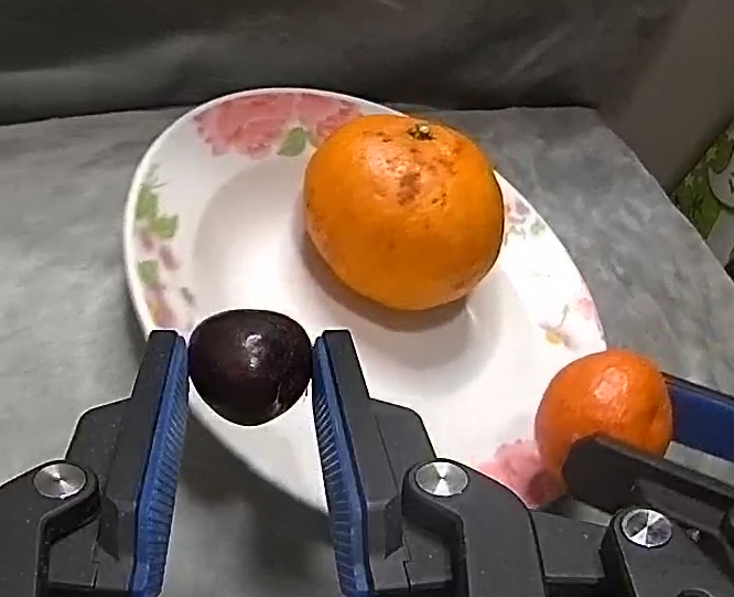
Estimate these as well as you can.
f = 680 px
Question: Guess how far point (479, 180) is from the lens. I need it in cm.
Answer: 22.3

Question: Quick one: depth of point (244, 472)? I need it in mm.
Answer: 189

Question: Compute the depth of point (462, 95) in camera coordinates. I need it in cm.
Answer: 36.7

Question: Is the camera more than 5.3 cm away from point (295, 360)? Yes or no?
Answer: Yes

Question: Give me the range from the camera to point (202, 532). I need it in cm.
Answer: 17.2

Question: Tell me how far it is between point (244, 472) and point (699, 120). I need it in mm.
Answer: 643

